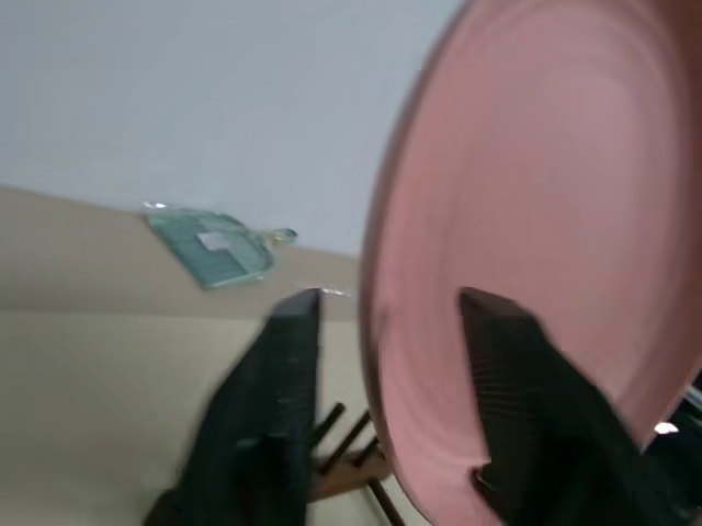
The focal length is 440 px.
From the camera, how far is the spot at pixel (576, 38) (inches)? 5.4 in.
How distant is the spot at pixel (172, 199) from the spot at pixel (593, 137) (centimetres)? 50.6 cm.
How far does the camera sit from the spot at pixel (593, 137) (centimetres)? 15.7 cm.
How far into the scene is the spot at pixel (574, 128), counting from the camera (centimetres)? 14.9 cm.
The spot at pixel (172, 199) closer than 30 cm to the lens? No.
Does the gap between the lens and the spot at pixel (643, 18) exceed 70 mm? Yes.
